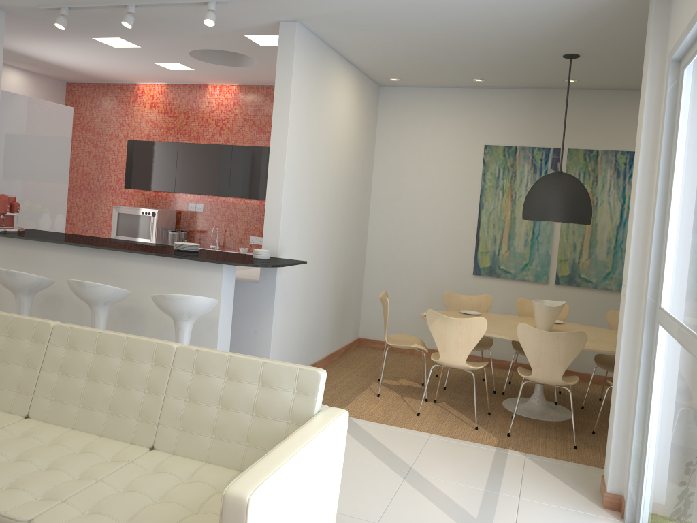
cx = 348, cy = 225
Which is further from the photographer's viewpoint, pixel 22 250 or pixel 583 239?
pixel 583 239

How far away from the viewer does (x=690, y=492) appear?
235 cm

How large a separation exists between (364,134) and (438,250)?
1.61 metres

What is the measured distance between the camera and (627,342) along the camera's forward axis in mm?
3600

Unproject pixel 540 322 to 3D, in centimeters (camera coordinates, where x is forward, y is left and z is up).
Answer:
(538, -171, -86)

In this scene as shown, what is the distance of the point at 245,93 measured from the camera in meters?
7.96

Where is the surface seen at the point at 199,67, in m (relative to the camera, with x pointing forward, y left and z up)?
(7.18, 1.78, 1.88)

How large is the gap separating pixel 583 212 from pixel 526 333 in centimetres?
124

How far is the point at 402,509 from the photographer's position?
342 cm

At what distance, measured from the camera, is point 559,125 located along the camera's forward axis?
263 inches

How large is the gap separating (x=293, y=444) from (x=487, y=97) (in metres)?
5.46

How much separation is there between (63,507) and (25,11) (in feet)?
15.4

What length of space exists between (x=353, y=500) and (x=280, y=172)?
8.65ft

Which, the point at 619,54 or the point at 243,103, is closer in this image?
the point at 619,54

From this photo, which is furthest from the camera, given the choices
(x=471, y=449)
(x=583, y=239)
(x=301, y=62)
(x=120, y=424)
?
(x=583, y=239)

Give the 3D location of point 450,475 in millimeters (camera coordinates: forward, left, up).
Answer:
(3915, -661, -1622)

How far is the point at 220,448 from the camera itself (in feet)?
9.13

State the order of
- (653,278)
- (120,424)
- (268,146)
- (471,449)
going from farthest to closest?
(268,146)
(471,449)
(653,278)
(120,424)

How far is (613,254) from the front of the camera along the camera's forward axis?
6.48 meters

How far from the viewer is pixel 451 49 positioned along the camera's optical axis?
549cm

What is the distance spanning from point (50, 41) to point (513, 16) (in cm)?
490

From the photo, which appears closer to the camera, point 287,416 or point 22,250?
point 287,416

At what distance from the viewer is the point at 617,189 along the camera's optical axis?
255 inches
